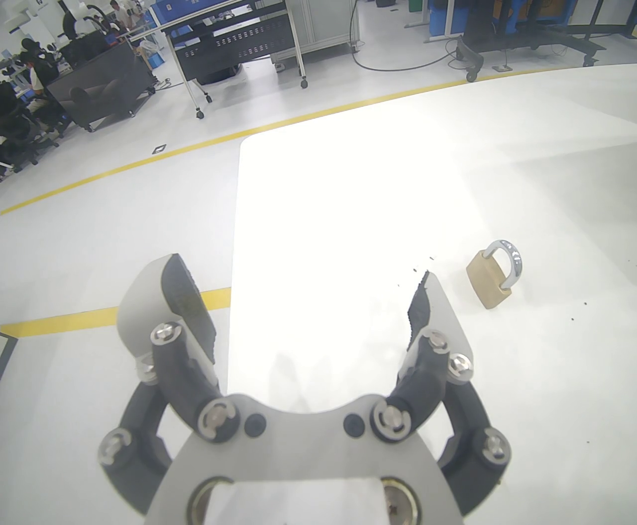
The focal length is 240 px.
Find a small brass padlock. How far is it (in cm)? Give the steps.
Location: (488, 281)
Opposite edges: (481, 250), (511, 293)
Span in the image = √((511 − 481)² + (293 − 250)²) = 52 px
Physical span ≈ 4.3 cm
Depth = focal length × physical span / span in the image = 240 × 4.3 / 52 = 19.8 cm
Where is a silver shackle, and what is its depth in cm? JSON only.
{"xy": [512, 261], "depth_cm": 17.3}
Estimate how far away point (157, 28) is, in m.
1.734
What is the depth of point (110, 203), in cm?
179.7
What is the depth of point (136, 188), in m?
1.826
